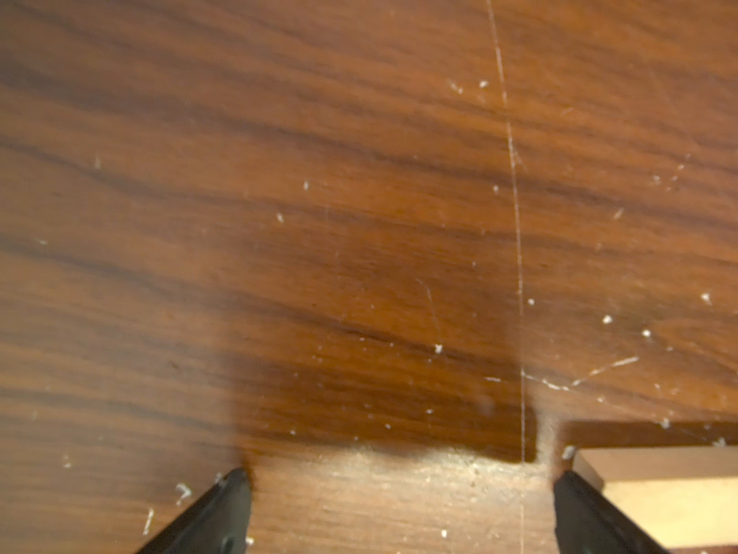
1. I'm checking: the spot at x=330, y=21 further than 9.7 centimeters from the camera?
no
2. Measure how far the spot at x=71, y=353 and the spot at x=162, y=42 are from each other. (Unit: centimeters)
7.5
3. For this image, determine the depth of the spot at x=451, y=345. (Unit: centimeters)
8.7
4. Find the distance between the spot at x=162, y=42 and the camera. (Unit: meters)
0.075
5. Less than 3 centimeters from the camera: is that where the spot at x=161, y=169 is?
no
